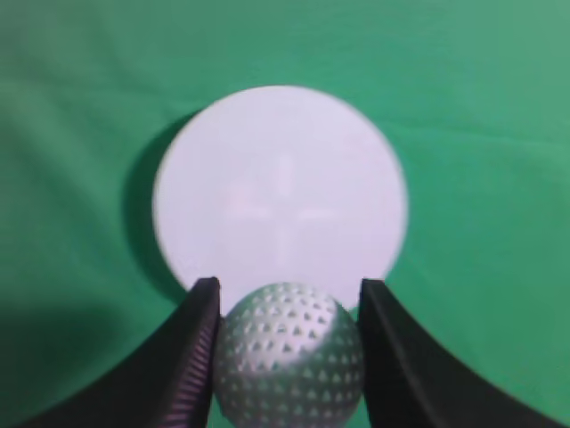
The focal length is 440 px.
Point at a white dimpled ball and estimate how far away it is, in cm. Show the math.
Pixel: (290, 351)
Edge pixels: (215, 354), (362, 354)
Size in pixels = 362 - 215 = 147 px
Real size ≈ 3.4 cm
Depth = focal length · real size / size in pixels = 440 · 3.4 / 147 = 10.2 cm
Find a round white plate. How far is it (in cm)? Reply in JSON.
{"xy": [279, 192], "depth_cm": 21.3}
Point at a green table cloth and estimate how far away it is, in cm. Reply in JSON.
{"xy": [481, 135], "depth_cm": 21.3}
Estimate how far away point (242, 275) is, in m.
0.22
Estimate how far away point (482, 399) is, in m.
0.07
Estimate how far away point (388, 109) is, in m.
0.21
